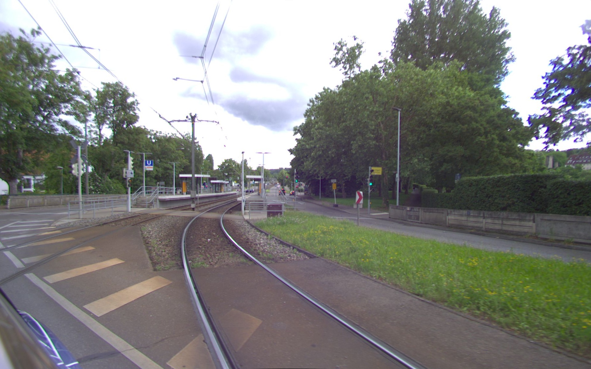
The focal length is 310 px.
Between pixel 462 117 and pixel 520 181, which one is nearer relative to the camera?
pixel 520 181

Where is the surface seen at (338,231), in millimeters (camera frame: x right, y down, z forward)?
(1609, 1579, 10479)

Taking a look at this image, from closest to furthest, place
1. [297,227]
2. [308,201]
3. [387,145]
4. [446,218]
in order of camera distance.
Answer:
[297,227]
[446,218]
[387,145]
[308,201]

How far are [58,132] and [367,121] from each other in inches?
1106

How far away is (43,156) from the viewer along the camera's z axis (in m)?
30.4

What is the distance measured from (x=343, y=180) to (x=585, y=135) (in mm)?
44917

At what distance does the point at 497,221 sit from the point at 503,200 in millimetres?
4659

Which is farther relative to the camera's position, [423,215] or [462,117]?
[462,117]

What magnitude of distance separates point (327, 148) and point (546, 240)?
18774 millimetres

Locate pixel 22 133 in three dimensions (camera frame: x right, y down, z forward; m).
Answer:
(-22.26, -4.02, 25.47)

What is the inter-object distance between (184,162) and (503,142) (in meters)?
62.1

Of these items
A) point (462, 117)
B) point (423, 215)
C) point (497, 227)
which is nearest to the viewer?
point (497, 227)

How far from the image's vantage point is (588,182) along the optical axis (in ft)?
41.5

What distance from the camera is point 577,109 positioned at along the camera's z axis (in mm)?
13952

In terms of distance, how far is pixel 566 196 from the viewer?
43.8 ft

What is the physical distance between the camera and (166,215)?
18986 millimetres

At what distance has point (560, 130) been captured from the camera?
15408 mm

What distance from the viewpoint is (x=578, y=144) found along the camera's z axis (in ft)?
56.3

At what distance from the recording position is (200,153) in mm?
74587

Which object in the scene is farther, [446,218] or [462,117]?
[462,117]

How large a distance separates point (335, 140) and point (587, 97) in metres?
22.7

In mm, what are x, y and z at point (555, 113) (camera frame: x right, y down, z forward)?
(12994, -3315, 15070)

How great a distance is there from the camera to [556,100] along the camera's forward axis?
50.3 feet
